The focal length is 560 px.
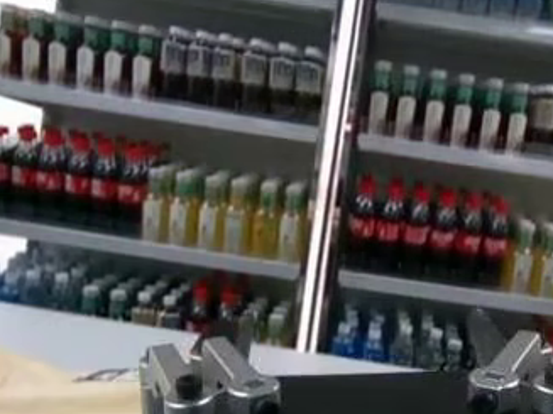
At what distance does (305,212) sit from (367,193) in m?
0.175

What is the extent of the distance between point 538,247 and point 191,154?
1.084m

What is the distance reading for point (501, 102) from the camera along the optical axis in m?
1.430

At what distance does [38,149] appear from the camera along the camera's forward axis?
158.6cm

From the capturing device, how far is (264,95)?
153.1 cm

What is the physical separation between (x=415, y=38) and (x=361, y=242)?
59.2cm

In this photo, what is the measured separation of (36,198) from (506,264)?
1265 millimetres

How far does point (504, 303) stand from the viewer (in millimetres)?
1389

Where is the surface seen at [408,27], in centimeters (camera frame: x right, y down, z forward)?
(35.3, -47.7, 148.0)

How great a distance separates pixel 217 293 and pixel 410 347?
0.551m

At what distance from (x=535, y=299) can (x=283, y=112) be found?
83.6cm

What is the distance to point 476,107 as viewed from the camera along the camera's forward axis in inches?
56.76

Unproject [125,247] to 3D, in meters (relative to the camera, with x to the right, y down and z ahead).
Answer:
(-0.379, 0.107, 1.518)

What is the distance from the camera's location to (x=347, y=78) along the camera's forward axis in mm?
1336

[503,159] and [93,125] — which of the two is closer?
[503,159]

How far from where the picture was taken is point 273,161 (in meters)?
1.806

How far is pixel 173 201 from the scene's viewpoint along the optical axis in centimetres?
152.9

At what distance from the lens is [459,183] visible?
66.36 inches

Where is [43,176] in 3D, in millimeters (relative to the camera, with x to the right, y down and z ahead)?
(-591, -75, 1564)
